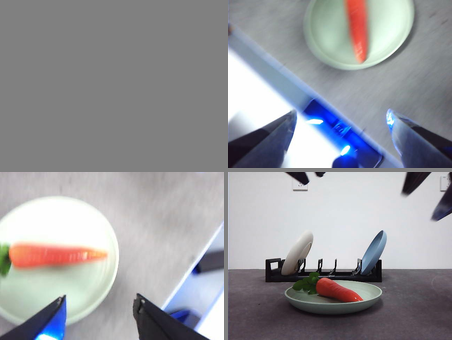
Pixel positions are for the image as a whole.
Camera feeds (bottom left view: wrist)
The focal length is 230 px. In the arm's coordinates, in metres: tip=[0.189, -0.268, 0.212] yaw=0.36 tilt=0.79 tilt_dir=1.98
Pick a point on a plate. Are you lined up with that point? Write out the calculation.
Plate: at (56, 214)
Going straight down, the gripper lands at: (109, 336)
Gap right in the picture ≈ -0.084 m
Gap up in the picture ≈ 0.194 m
Picture right, in the arm's axes = (cos(yaw), sin(yaw)) = (cos(0.36), sin(0.36)) = (0.936, 0.352)
Picture up, in the arm's axes = (-sin(yaw), cos(yaw)) = (-0.352, 0.936)
Move = gap right × picture right + gap up × picture up = -0.084 × (0.936, 0.352) + 0.194 × (-0.352, 0.936) = (-0.147, 0.152) m
New position = tip + move = (0.189, -0.268) + (-0.147, 0.152) = (0.042, -0.116) m
Distance to move = √((-0.147)² + 0.152²) = 0.211 m
Lined up (within 0.02 m)? 0.211 ≥ 0.02, so no
